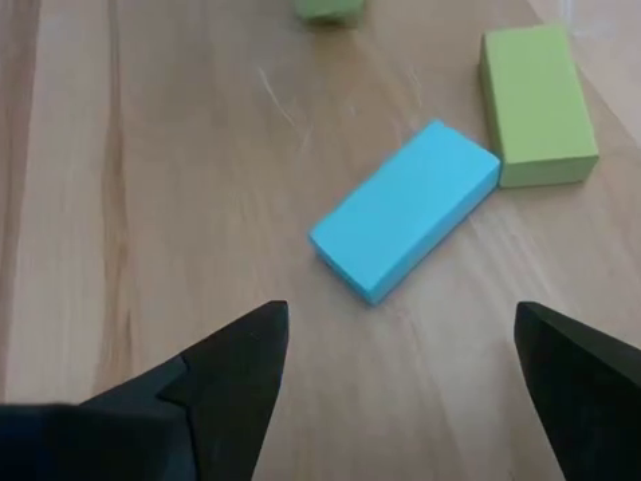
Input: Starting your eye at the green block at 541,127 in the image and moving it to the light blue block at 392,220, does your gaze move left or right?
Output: left
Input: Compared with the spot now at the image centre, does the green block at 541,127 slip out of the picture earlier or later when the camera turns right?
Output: later
